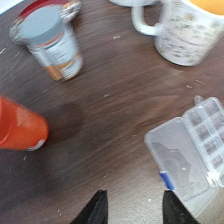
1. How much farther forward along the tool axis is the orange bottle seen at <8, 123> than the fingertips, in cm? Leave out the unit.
4.0
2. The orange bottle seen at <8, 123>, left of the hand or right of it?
left
